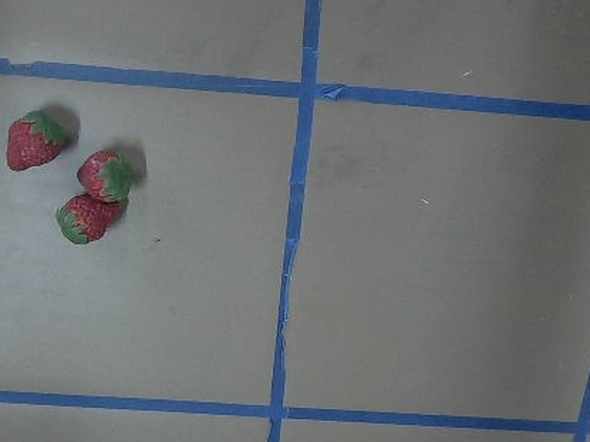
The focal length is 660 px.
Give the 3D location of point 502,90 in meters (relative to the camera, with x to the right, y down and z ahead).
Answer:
(0.135, -0.085, 0.432)

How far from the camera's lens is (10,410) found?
480mm

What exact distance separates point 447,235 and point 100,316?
249mm

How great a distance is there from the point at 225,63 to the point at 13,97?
13.7 centimetres

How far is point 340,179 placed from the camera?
44.4 centimetres

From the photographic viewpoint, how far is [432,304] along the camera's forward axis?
18.55 inches

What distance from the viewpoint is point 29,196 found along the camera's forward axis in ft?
1.442

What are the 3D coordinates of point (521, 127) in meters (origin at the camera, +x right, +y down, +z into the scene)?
(0.149, -0.062, 0.439)

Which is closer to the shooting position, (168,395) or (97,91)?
(97,91)

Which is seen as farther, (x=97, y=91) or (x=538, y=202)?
(x=538, y=202)

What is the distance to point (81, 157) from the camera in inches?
17.09

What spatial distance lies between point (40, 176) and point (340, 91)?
20.5cm

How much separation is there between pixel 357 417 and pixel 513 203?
0.194 metres

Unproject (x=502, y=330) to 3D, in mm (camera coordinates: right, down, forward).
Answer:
(150, 79, 479)

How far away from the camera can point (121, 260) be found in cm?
45.4

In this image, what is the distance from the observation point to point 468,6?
1.368ft

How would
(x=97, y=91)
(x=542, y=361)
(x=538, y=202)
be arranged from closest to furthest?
1. (x=97, y=91)
2. (x=538, y=202)
3. (x=542, y=361)

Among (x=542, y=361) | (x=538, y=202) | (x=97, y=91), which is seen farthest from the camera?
(x=542, y=361)

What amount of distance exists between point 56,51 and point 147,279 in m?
0.160

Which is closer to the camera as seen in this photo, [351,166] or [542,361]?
[351,166]

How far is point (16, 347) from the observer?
46.7cm

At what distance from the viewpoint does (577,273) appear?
0.469 metres

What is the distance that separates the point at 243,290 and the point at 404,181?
134 millimetres
